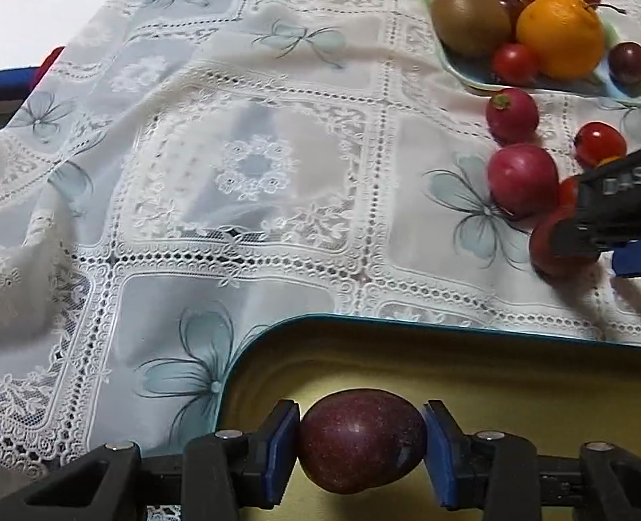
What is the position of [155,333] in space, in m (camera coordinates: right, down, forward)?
(-0.080, 0.034, 0.230)

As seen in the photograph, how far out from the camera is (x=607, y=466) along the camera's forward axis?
0.077 metres

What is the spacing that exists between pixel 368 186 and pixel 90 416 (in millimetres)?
177

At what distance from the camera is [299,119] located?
287mm

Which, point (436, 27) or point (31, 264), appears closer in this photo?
point (31, 264)

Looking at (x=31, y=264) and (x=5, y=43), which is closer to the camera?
(x=31, y=264)

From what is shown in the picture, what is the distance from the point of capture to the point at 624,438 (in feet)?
0.683

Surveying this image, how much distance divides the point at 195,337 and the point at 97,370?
50 millimetres

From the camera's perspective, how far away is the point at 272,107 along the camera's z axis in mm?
292

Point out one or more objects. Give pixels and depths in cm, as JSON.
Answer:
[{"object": "dark purple plum", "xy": [362, 440], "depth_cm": 12.6}, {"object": "gold tray", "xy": [593, 389], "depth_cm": 22.0}]

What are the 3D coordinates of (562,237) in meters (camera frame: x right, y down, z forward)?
(0.112, -0.012, 0.214)

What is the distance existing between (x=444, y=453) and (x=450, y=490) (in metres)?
0.011

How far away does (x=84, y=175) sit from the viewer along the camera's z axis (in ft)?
0.893

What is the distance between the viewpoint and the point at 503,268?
0.258 meters

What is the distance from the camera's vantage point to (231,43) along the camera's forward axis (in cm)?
30.4

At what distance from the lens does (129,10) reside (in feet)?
1.564

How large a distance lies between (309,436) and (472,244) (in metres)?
0.158

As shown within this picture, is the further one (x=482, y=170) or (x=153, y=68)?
(x=153, y=68)
